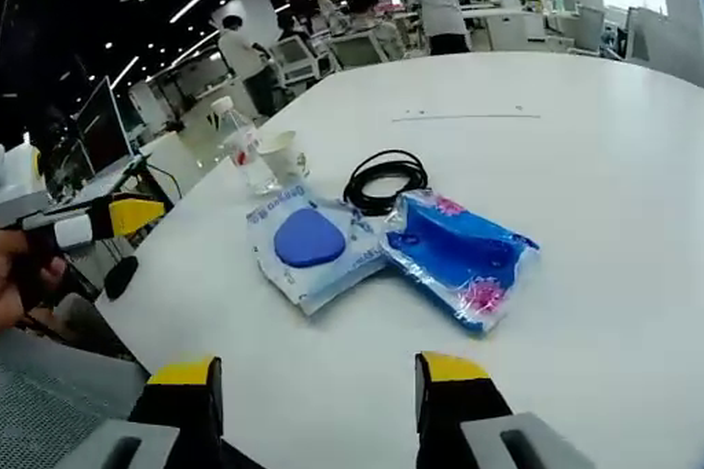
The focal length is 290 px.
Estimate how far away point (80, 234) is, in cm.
17.3
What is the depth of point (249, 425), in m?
0.20
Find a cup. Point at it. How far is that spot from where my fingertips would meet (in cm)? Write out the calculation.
Where the fingertips would meet: at (340, 355), depth ≈ 12.8 cm
Cup: at (279, 151), depth ≈ 40.3 cm
Ahead = object depth − fingertip depth = 40.3 − 12.8 = 27.5 cm
Right of the fingertips ≈ -6.4 cm
Down from the fingertips ≈ -17.7 cm
Straight-line distance = √(ahead² + right² + down²) = √(27.5² + (-6.4)² + (-17.7)²) = 33.3 cm
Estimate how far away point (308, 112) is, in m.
0.77
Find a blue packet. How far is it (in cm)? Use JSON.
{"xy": [464, 257], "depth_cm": 22.3}
